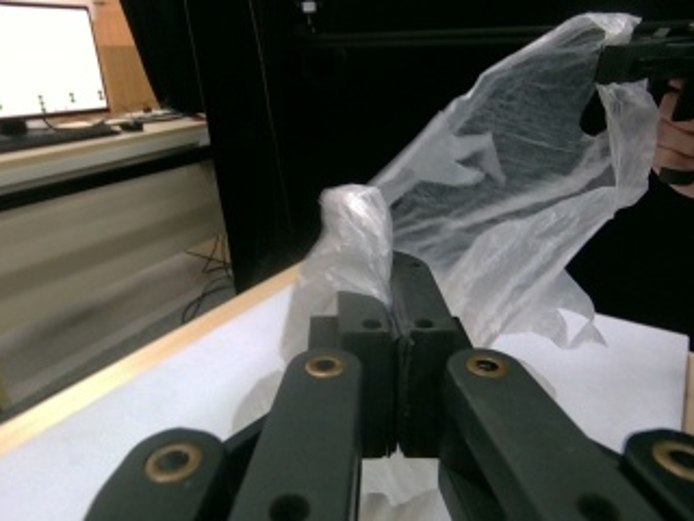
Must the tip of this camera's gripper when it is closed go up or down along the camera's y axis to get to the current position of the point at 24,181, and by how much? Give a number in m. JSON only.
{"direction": "up", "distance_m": 0.197}

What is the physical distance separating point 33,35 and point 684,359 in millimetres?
2117

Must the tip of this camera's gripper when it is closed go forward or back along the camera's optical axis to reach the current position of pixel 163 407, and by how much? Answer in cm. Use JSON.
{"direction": "forward", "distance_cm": 36.7}

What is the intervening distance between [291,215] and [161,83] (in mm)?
1064

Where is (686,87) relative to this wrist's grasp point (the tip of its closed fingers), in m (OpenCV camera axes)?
(0.216, -0.121, 0.199)

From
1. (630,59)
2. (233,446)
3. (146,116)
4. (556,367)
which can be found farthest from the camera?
(146,116)

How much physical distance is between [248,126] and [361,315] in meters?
1.613

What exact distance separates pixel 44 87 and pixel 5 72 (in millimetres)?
138

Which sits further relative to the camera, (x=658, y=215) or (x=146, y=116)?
(x=146, y=116)

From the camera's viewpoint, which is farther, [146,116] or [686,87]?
[146,116]

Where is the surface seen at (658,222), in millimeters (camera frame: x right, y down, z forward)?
(769, -94, 1177)

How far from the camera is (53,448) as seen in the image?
1.413 feet

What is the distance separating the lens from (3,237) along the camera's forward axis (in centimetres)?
138.7

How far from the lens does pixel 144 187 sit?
1.819 metres

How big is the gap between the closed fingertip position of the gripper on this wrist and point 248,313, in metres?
0.558

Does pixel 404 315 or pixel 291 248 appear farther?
pixel 291 248

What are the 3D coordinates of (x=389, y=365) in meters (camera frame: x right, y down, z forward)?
(0.007, 0.018, 0.083)

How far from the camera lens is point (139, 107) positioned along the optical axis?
7.535 ft

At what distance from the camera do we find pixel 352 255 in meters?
0.110

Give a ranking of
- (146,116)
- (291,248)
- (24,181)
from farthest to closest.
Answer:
(146,116) → (291,248) → (24,181)

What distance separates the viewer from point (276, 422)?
0.060 metres

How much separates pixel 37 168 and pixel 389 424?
5.090 feet

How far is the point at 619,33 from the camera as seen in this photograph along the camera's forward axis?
292mm

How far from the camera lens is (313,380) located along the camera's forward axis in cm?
6.9

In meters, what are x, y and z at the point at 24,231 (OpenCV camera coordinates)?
(-1.013, -0.092, 1.444)

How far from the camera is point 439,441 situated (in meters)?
0.080

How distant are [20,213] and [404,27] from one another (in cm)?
132.0
